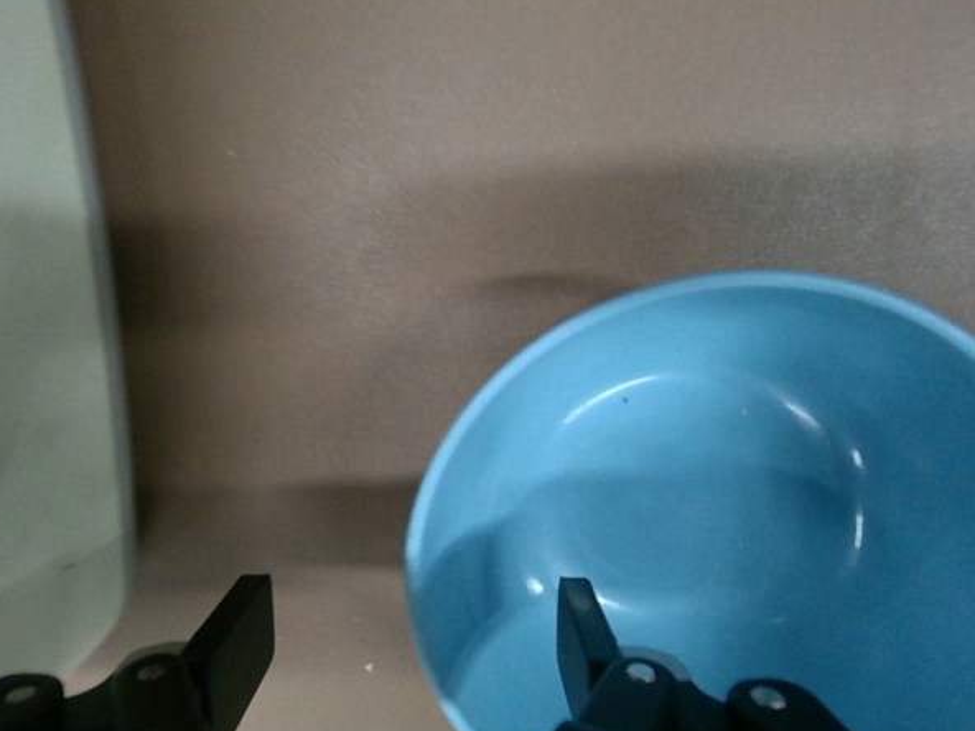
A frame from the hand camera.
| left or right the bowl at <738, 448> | right |
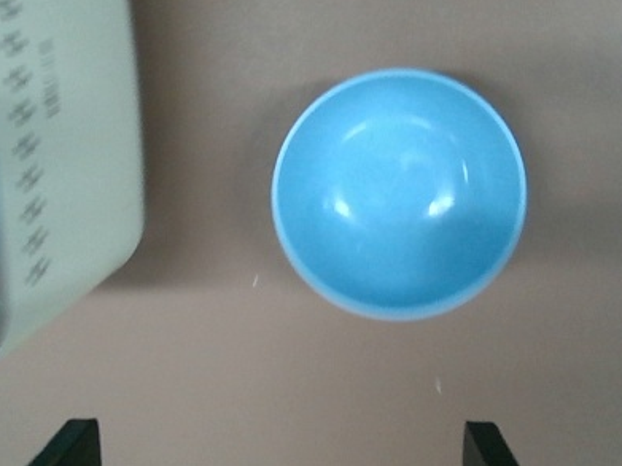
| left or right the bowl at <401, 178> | right |
